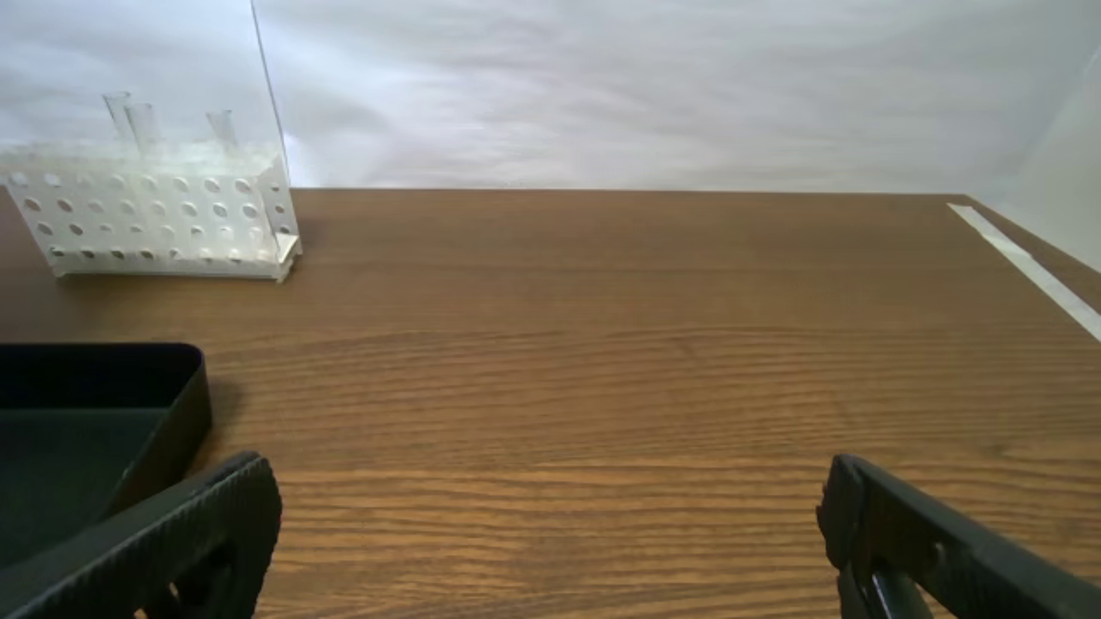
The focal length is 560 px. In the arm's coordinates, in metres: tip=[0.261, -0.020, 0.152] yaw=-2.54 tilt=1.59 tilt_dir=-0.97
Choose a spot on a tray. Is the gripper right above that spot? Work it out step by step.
Tray: at (105, 403)
Going straight down, the gripper lands: below the image
Gap right in the image ≈ -0.267 m
Gap up in the image ≈ 0.161 m
Image right, in the arm's axes = (cos(yaw), sin(yaw)) = (cos(-2.54), sin(-2.54)) = (-0.824, -0.566)
Image up, in the arm's axes = (-sin(yaw), cos(yaw)) = (0.566, -0.824)
Move = gap right × image right + gap up × image up = -0.267 × (-0.824, -0.566) + 0.161 × (0.566, -0.824) = (0.311, 0.018) m
Target = tip + move = (0.261, -0.020) + (0.311, 0.018) = (0.572, -0.002) m
Distance to move = √(0.311² + 0.018²) = 0.312 m
Lined up (within 0.02 m)? 0.312 ≥ 0.02, so no
